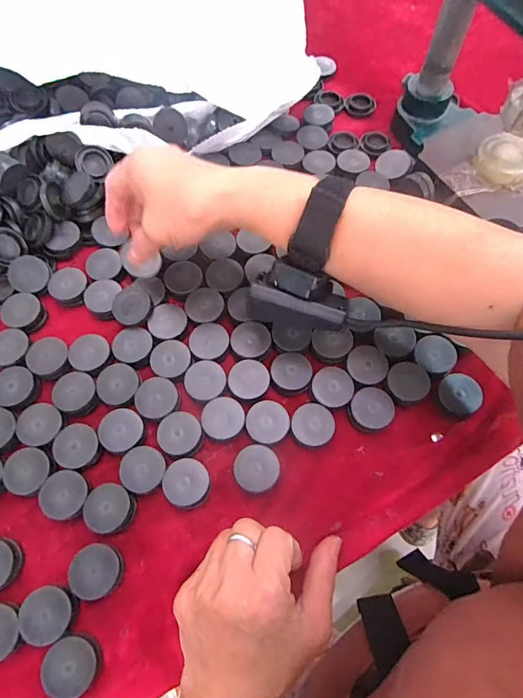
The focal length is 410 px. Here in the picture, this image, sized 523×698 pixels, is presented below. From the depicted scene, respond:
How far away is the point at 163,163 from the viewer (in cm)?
27.0

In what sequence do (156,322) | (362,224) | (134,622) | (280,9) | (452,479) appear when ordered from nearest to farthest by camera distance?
(362,224)
(134,622)
(452,479)
(156,322)
(280,9)

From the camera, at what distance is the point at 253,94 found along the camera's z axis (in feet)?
1.387

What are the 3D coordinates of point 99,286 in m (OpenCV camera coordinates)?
(-0.142, -0.054, 0.357)

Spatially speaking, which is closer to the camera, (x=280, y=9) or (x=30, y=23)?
(x=30, y=23)

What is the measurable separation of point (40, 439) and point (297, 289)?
220 millimetres

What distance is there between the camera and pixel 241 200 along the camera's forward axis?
26.2 cm

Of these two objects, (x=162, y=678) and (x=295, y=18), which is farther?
(x=295, y=18)

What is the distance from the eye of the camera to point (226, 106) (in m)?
0.421

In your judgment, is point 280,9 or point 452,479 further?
point 280,9

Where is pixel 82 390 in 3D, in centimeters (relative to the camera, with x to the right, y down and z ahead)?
(-14.1, 3.3, 31.8)

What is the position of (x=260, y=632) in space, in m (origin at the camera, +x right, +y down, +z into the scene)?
(-0.001, 0.154, 0.214)

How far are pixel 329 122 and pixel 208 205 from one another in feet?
0.828

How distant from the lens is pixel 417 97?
41.6 cm

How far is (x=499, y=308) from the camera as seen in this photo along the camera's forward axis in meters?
0.222

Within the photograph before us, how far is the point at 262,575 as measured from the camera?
0.750ft

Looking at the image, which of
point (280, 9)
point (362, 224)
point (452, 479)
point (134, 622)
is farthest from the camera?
point (280, 9)

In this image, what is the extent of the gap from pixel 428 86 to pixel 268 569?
0.446 metres

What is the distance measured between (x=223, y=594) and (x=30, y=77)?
1.460 ft

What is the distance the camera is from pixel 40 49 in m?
0.373

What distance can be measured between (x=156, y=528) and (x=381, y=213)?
10.10 inches

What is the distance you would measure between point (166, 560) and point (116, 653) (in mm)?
61

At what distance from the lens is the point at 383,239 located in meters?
0.238
